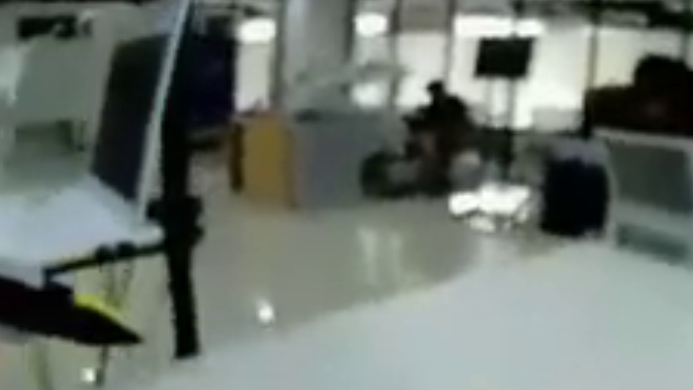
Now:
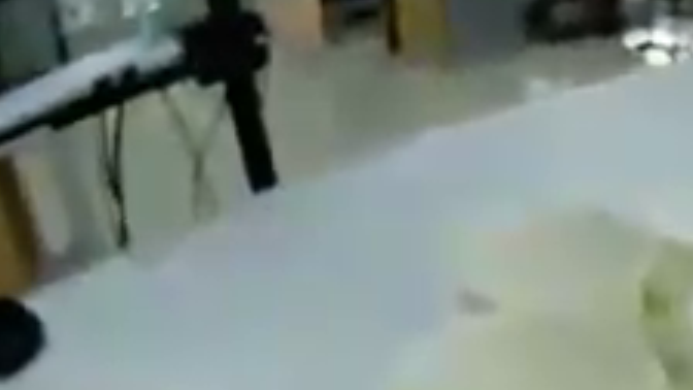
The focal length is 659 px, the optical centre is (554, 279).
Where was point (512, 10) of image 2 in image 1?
[351, 164]
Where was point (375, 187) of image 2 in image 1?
[299, 362]
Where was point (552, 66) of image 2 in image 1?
[383, 220]
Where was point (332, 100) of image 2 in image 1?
hidden
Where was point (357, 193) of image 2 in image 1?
[287, 366]
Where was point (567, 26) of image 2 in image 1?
[401, 184]
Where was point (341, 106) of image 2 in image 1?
hidden
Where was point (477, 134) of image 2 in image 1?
[368, 323]
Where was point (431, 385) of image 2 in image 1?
out of view
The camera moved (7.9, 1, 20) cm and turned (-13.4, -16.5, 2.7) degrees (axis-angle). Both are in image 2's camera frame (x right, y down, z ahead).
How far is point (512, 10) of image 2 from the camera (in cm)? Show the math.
In image 1: (351, 164)
Lens distortion: too large to triangulate
Depth by eye ~ 476.3 cm
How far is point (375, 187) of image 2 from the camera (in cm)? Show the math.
In image 1: (299, 362)
Lens distortion: too large to triangulate
Depth by eye ~ 54.6 cm
